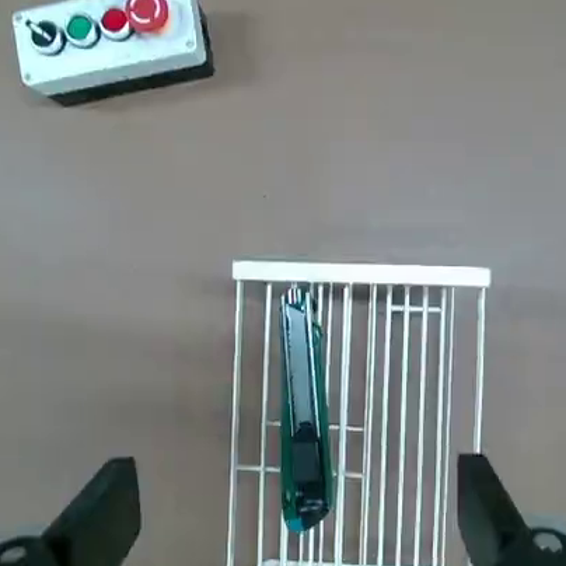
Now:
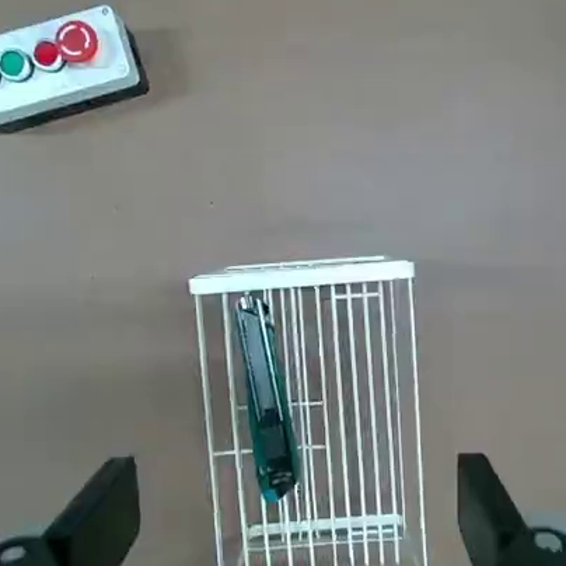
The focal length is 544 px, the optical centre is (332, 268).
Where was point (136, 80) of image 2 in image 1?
[203, 59]
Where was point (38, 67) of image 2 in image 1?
[105, 34]
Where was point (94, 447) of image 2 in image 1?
[110, 447]
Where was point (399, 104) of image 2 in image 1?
[481, 107]
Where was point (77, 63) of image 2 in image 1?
[145, 33]
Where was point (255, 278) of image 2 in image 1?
[306, 267]
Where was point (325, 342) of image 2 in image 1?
[374, 361]
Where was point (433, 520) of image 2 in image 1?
out of view
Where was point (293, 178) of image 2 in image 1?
[357, 177]
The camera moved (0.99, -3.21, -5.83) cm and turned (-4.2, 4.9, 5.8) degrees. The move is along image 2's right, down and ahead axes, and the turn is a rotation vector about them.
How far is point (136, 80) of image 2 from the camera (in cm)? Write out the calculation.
In image 1: (203, 59)
Lens distortion: small
With the camera's turn undone = (203, 59) rotated by (4.2, -4.9, -5.8) degrees = (124, 23)
Parallax in y = 23 - 80 = -57 px
Pixels from centre = 23 - 268 = -245 px
Depth = (focal length * move down - pixels from centre * move ahead) / parallax = (544 * (-3.21) - (-245) * (-5.83)) / (-57) = (-1746.24 - 1428.35) / (-57) = -3174.59 / (-57) = 55.7 cm
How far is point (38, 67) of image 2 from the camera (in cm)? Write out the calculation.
In image 1: (105, 34)
Lens distortion: small
With the camera's turn undone = (105, 34) rotated by (4.2, -4.9, -5.8) degrees = (12, 3)
Parallax in y = 3 - 67 = -64 px
Pixels from centre = 3 - 268 = -265 px
Depth = (focal length * move down - pixels from centre * move ahead) / parallax = (544 * (-3.21) - (-265) * (-5.83)) / (-64) = (-1746.24 - 1544.95) / (-64) = -3291.19 / (-64) = 51.4 cm
